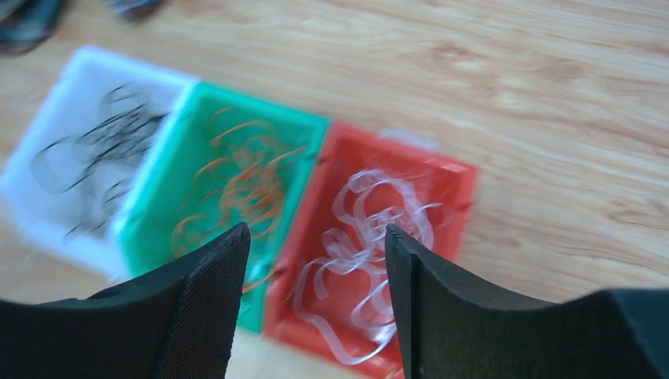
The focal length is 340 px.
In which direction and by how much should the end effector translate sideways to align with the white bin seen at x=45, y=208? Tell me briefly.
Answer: Around 25.8 centimetres left.
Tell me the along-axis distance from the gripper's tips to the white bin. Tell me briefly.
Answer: Roughly 10.3 centimetres ahead of the tips.
